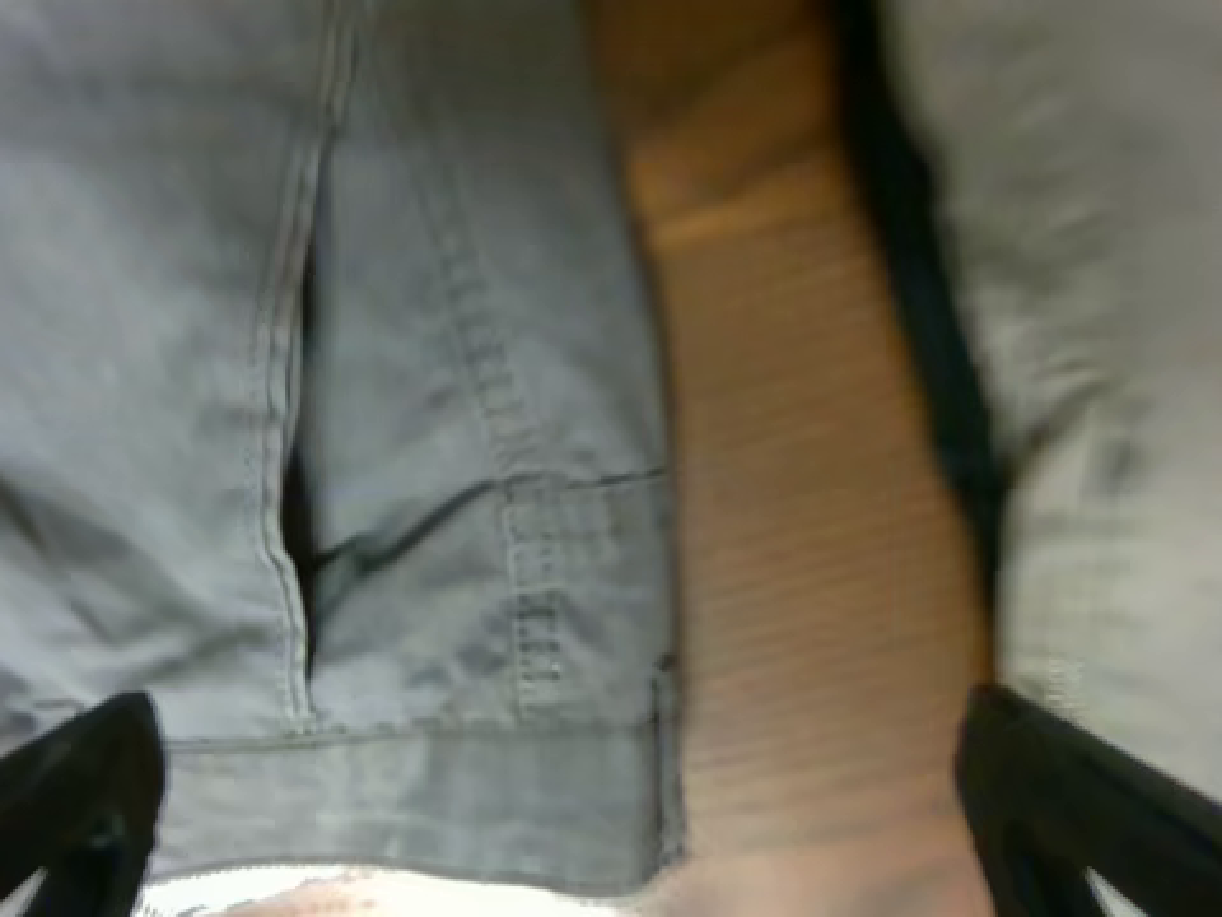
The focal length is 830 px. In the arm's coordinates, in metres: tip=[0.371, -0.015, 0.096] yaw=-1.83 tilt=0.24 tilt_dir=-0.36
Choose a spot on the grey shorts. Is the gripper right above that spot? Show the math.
Grey shorts: at (189, 250)
Where the gripper would land: (543, 514)
Error right in the picture: about -0.081 m
Error up in the picture: about 0.062 m
Picture right, in the arm's axes = (cos(yaw), sin(yaw)) = (cos(-1.83), sin(-1.83)) = (-0.256, -0.967)
Picture up, in the arm's axes = (-sin(yaw), cos(yaw)) = (0.967, -0.256)
Move = error right * picture right + error up * picture up = -0.081 * (-0.256, -0.967) + 0.062 * (0.967, -0.256) = (0.081, 0.062) m
Goal = tip + move = (0.371, -0.015) + (0.081, 0.062) = (0.452, 0.047) m
Distance to move = sqrt(0.081^2 + 0.062^2) = 0.102 m
Lined up (within 0.02 m)? 0.102 >= 0.02, so no
